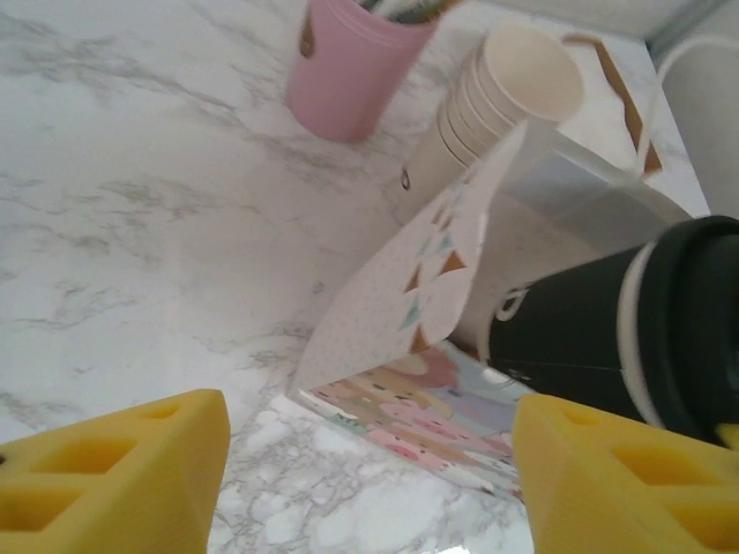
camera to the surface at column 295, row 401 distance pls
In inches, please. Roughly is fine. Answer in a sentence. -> The depth of the surface at column 295, row 401 is 15 in.
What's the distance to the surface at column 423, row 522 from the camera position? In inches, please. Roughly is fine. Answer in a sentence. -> The estimated depth of the surface at column 423, row 522 from the camera is 15 in.
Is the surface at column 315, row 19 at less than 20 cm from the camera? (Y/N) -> N
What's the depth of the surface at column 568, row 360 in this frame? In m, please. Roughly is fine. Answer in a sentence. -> Along the camera's viewing axis, the surface at column 568, row 360 is 0.17 m out.
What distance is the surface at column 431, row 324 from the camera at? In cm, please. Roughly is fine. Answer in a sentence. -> In camera coordinates, the surface at column 431, row 324 has a depth of 16 cm.
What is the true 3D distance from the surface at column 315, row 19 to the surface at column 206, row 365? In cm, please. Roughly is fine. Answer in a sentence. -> From the surface at column 315, row 19 to the surface at column 206, row 365 it is 30 cm.
